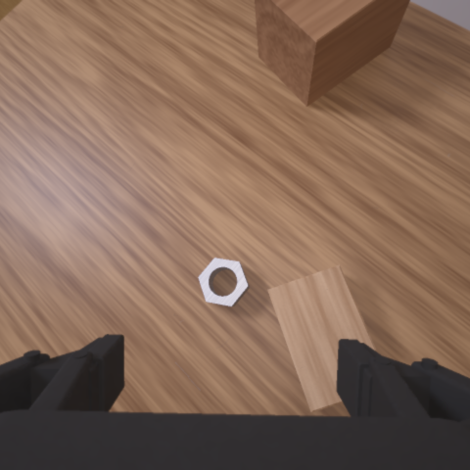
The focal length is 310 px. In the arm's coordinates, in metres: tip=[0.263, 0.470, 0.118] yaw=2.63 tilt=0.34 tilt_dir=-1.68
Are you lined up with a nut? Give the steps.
Nut: at (211, 276)
Spot straight below the gripper: (246, 345)
Error right in the picture: about -0.021 m
Error up in the picture: about 0.039 m
Picture right, in the arm's axes = (cos(yaw), sin(yaw)) = (cos(2.63), sin(2.63)) = (-0.872, 0.490)
Picture up, in the arm's axes = (-sin(yaw), cos(yaw)) = (-0.490, -0.872)
Move = error right * picture right + error up * picture up = -0.021 * (-0.872, 0.490) + 0.039 * (-0.490, -0.872) = (-0.001, -0.044) m
New position = tip + move = (0.263, 0.470) + (-0.001, -0.044) = (0.262, 0.426) m
Distance to move = sqrt((-0.001)^2 + (-0.044)^2) = 0.044 m
Lined up (within 0.02 m)? 0.044 >= 0.02, so no
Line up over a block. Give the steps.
Block: at (318, 330)
Spot straight below the gripper: (246, 345)
Error right in the picture: about 0.039 m
Error up in the picture: about 0.010 m
Picture right, in the arm's axes = (cos(yaw), sin(yaw)) = (cos(2.63), sin(2.63)) = (-0.872, 0.490)
Picture up, in the arm's axes = (-sin(yaw), cos(yaw)) = (-0.490, -0.872)
Move = error right * picture right + error up * picture up = 0.039 * (-0.872, 0.490) + 0.010 * (-0.490, -0.872) = (-0.039, 0.010) m
New position = tip + move = (0.263, 0.470) + (-0.039, 0.010) = (0.224, 0.480) m
Distance to move = sqrt((-0.039)^2 + 0.010^2) = 0.040 m
Already lined up (within 0.02 m)? 0.040 >= 0.02, so no
